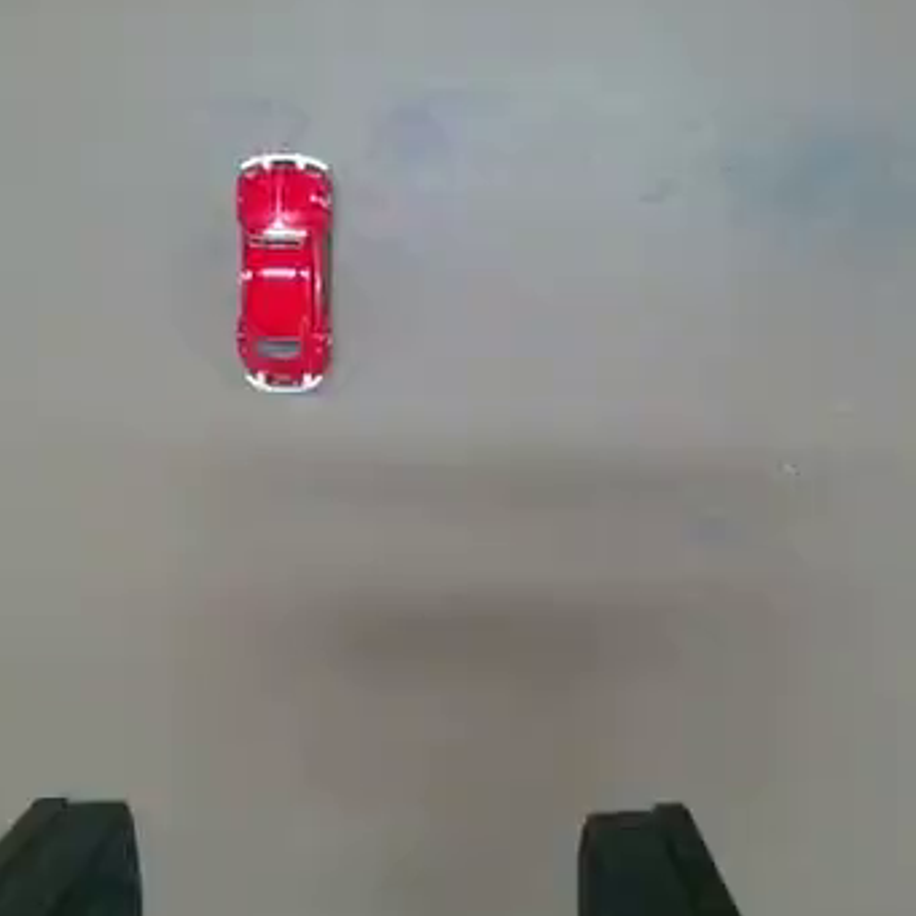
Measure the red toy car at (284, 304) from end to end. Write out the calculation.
True span ~ 11.6 cm
Edges: (284, 154), (284, 390)
Span in pixels = 390 - 154 = 236 px
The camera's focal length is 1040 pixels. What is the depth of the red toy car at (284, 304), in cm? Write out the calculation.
Depth = focal length * true span / span in pixels = 1040 * 11.6 / 236 = 51.1 cm
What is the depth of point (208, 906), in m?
0.607
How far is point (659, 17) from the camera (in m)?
0.494
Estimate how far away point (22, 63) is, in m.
0.509
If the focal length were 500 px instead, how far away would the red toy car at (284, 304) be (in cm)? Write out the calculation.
Depth = focal length * true span / span in pixels = 500 * 11.6 / 236 = 24.6 cm
